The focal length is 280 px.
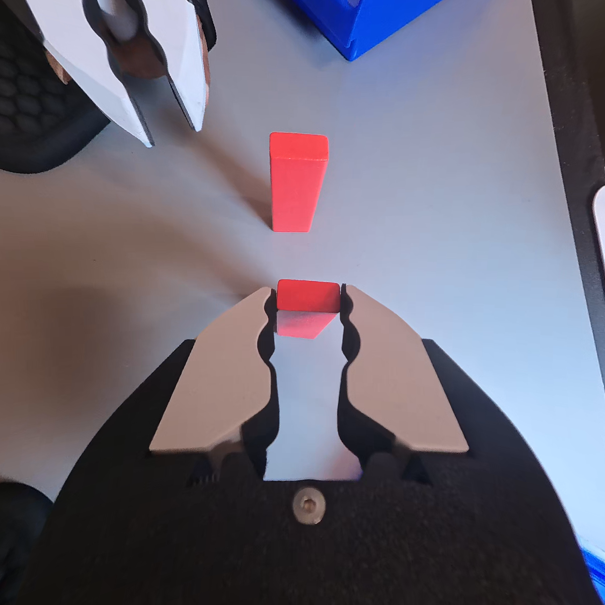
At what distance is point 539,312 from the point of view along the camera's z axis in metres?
0.237

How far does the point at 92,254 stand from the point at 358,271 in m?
0.203

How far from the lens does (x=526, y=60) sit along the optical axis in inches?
11.11

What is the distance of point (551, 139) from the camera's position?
0.269 metres

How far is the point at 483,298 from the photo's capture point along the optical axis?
0.235 meters

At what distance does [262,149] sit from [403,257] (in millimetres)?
151

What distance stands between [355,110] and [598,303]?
10.88 inches

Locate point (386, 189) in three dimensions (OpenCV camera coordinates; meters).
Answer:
(0.074, -0.098, 0.245)

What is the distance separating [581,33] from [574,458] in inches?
16.66

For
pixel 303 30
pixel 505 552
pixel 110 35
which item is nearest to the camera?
pixel 505 552

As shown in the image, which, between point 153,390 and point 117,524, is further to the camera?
point 153,390

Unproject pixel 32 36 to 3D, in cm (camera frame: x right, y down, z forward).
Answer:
(-20.2, -19.9, 22.0)

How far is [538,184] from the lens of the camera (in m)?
0.259

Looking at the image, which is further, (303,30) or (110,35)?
(303,30)

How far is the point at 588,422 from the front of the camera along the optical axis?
0.733ft

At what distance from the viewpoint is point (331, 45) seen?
0.265 m

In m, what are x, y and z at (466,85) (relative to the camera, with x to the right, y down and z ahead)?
(0.158, -0.210, 0.271)

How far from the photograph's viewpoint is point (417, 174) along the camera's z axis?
250mm

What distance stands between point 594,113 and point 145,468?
452mm

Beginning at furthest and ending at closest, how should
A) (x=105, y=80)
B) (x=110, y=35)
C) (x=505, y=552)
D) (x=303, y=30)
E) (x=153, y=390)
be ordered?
(x=303, y=30)
(x=110, y=35)
(x=105, y=80)
(x=153, y=390)
(x=505, y=552)

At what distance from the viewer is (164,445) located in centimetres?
6.3

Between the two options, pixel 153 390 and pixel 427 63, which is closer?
pixel 153 390

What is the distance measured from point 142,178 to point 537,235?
13.43 inches
